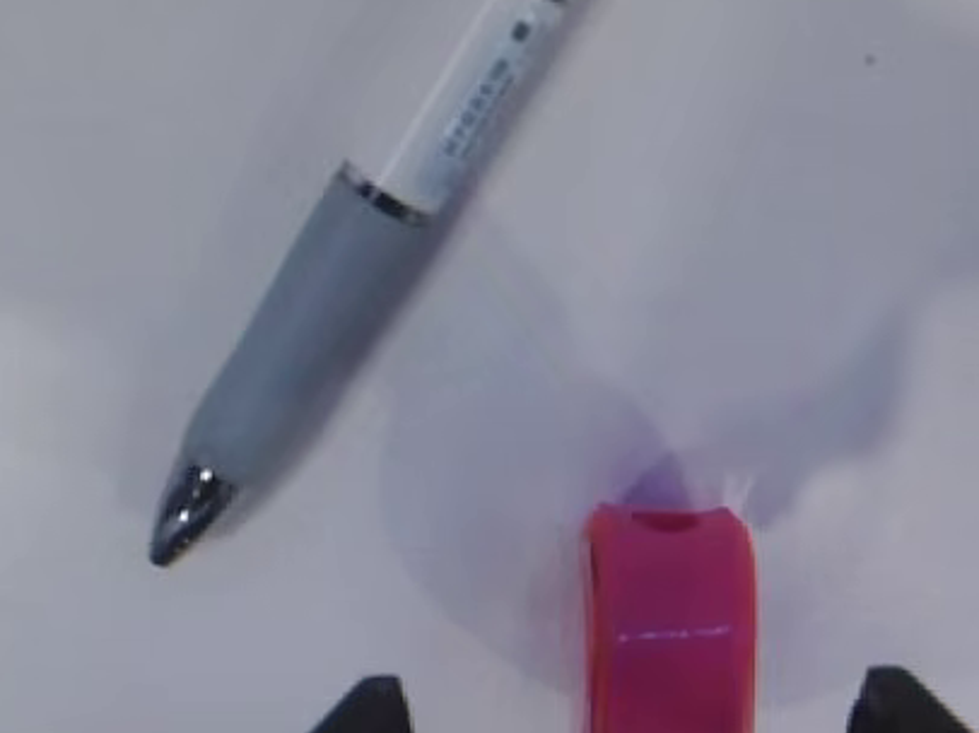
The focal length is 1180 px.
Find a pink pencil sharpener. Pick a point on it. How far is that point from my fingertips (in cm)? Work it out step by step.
Where the fingertips would meet: pixel (624, 706), depth: about 12.1 cm
Pink pencil sharpener: pixel (669, 683), depth: about 13.1 cm
Forward = object depth - fingertip depth = 13.1 - 12.1 = 1.0 cm
Right of the fingertips: about 0.5 cm
Down from the fingertips: about 0.0 cm
Straight-line distance = sqrt(forward^2 + right^2 + down^2) = sqrt(1.0^2 + 0.5^2 + 0.0^2) = 1.1 cm
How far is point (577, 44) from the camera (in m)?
0.14
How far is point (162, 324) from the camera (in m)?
0.15
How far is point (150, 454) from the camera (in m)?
0.15
